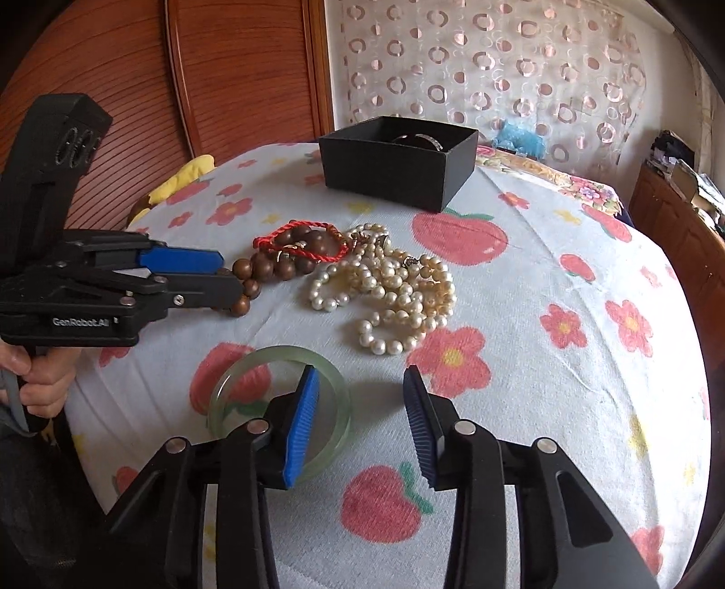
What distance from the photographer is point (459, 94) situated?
1467 mm

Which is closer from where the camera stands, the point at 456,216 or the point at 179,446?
the point at 179,446

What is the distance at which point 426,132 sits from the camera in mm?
282

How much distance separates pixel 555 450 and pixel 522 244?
0.178m

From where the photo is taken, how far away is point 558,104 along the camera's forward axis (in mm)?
1144

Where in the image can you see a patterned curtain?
[499,68]

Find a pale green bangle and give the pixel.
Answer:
(341, 403)

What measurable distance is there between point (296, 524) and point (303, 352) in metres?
0.087

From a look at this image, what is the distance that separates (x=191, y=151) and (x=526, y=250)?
0.999 meters

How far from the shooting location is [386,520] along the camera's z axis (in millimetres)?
87

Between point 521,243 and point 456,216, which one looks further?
point 456,216

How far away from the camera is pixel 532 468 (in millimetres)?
59

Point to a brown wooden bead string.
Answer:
[272,267]

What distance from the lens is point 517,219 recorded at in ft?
0.726

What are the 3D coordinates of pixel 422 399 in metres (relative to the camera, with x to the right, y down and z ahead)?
(0.022, 0.033, 0.093)

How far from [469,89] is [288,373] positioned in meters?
2.152

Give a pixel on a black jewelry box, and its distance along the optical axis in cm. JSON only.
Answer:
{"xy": [401, 161], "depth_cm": 20.8}

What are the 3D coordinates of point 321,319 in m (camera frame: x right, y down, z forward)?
(-0.023, 0.008, 0.159)

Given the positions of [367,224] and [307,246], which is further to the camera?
[367,224]

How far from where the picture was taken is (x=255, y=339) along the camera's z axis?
0.495 ft

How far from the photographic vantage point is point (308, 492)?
0.316 ft
